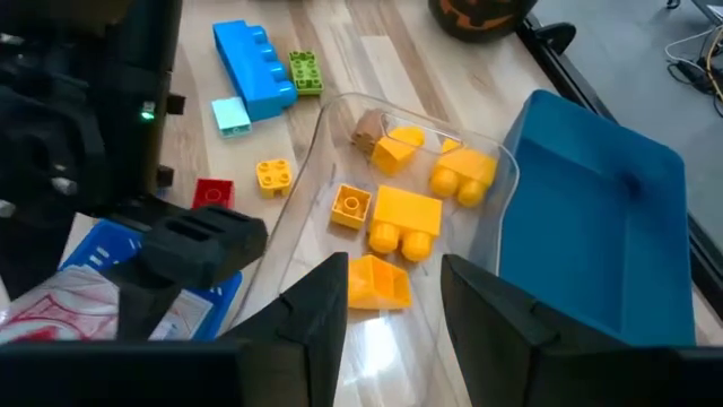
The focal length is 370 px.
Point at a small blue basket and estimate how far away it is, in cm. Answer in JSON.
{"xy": [109, 247], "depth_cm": 27.1}
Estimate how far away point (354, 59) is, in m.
0.494
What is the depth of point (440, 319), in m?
0.337
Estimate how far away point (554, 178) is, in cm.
45.7
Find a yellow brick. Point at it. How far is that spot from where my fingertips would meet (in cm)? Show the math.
Where the fingertips would meet: at (397, 269), depth ~ 10.9 cm
Yellow brick: at (353, 201), depth ~ 35.2 cm
Ahead = object depth - fingertip depth = 35.2 - 10.9 = 24.3 cm
Right of the fingertips ~ -1.9 cm
Down from the fingertips ~ -2.4 cm
Straight-line distance = sqrt(ahead**2 + right**2 + down**2) = sqrt(24.3**2 + (-1.9)**2 + (-2.4)**2) = 24.5 cm
